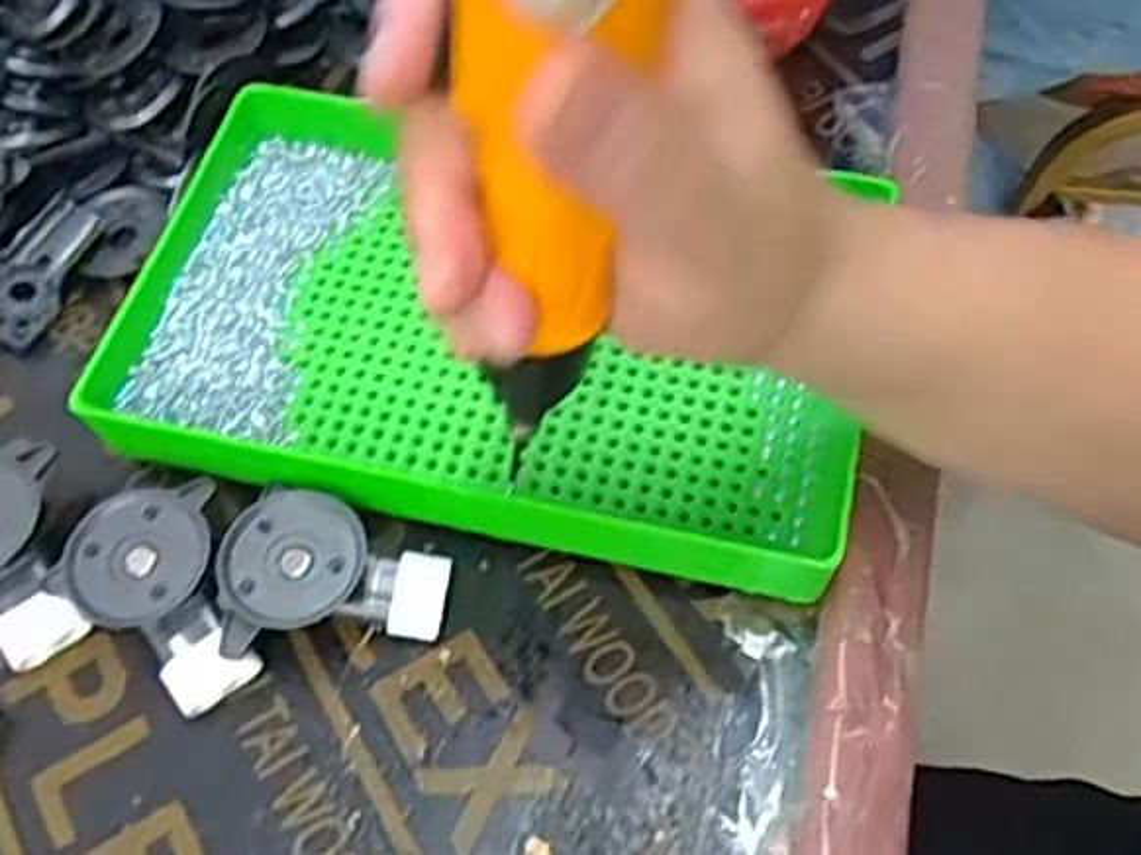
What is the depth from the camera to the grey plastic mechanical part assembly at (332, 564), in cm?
35.7
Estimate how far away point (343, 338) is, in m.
0.373
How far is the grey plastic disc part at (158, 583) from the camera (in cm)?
35.2
